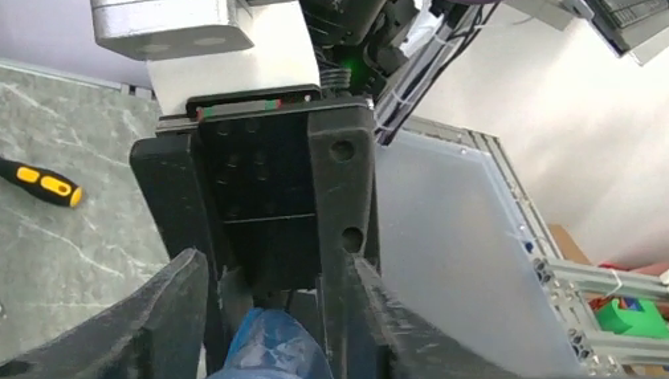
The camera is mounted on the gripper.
- Has pixel (56, 214) got more than 83 centimeters of space between it and the camera? Return JSON.
- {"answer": false}
- Has pixel (13, 153) got more than 86 centimeters of space between it and the camera? Return JSON.
- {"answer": false}
- Has pixel (89, 216) got more than 90 centimeters of space between it and the camera? Return JSON.
- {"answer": false}
- Has pixel (290, 23) got more than 40 centimeters of space between it and the camera? Return JSON.
- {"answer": false}
- Has pixel (325, 296) got more than 43 centimeters of space between it and the camera? Return JSON.
- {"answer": false}
